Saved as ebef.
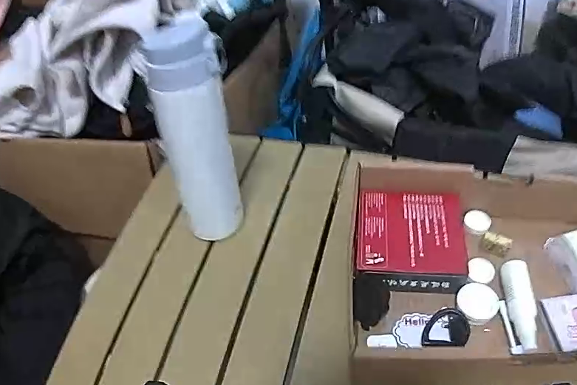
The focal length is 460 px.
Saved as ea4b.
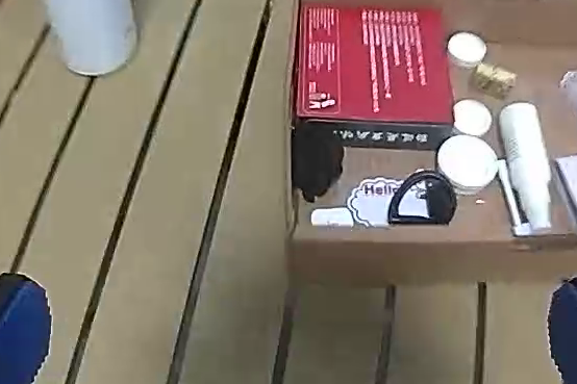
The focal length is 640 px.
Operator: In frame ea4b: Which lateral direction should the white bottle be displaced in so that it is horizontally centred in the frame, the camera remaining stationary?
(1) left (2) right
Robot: 1
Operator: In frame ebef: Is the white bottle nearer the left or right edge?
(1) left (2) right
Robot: 2
